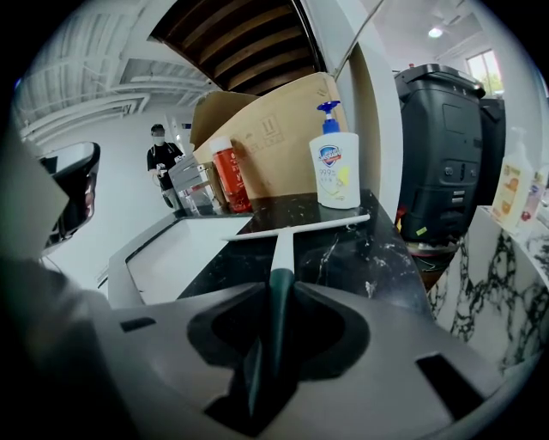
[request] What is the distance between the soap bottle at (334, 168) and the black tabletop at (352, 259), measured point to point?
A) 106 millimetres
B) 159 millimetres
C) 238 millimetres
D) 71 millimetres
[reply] B
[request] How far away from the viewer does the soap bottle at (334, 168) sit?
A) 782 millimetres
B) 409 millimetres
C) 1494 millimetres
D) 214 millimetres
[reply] D
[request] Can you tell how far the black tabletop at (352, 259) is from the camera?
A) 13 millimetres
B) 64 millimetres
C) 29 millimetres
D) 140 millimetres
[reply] D
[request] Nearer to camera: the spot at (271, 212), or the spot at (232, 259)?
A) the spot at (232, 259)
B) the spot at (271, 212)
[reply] A
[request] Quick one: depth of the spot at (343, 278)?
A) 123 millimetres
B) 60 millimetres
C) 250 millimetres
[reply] A
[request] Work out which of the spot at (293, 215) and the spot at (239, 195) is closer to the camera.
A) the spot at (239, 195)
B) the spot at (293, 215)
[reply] B
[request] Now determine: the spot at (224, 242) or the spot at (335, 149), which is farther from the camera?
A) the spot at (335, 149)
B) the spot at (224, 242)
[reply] B
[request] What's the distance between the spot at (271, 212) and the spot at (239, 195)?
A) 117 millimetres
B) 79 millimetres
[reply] A
